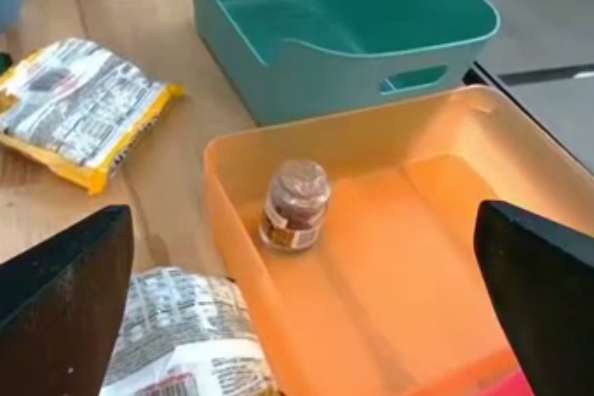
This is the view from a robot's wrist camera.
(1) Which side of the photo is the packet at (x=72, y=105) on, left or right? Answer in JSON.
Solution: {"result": "left"}
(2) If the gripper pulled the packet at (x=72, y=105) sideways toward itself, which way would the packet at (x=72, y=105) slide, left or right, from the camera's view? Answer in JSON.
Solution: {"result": "right"}
